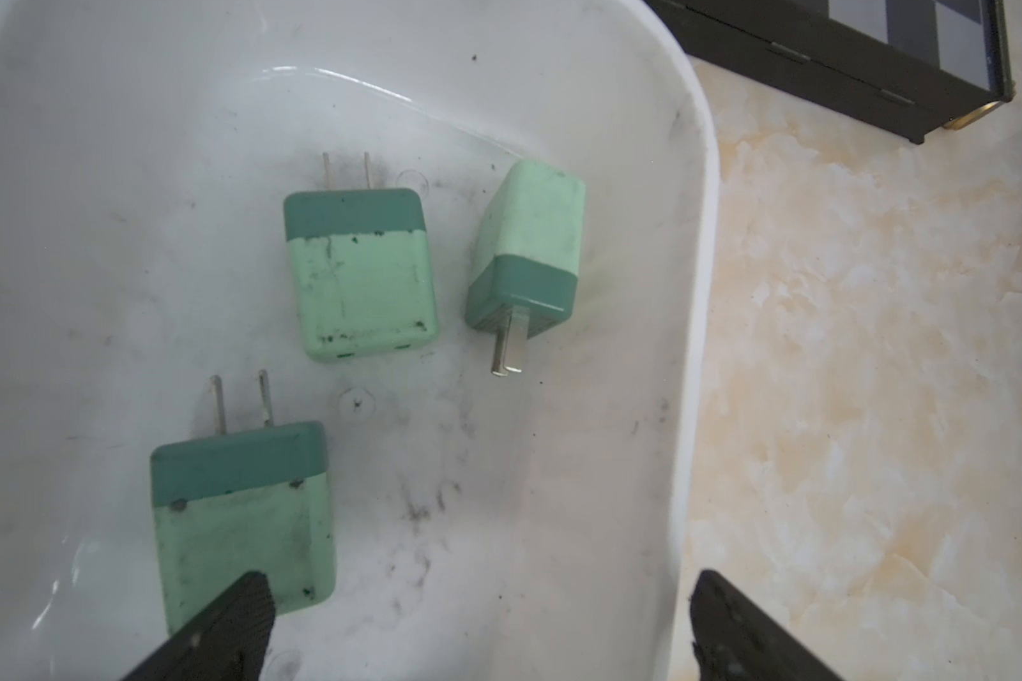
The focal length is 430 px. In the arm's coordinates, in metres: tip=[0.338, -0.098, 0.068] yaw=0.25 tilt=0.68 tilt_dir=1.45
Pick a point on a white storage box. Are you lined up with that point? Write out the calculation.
White storage box: at (699, 278)
Spot straight below the gripper: (440, 539)
Gap right in the image: about 0.055 m
Gap up in the image: about 0.072 m
Image right, in the arm's axes = (cos(yaw), sin(yaw)) = (cos(0.25), sin(0.25)) = (0.969, 0.247)
Image up, in the arm's axes = (-sin(yaw), cos(yaw)) = (-0.247, 0.969)
Move = gap right * image right + gap up * image up = 0.055 * (0.969, 0.247) + 0.072 * (-0.247, 0.969) = (0.036, 0.083) m
New position = tip + move = (0.338, -0.098) + (0.036, 0.083) = (0.374, -0.015) m
Distance to move = sqrt(0.036^2 + 0.083^2) = 0.090 m
Lined up (within 0.02 m)? 0.090 >= 0.02, so no
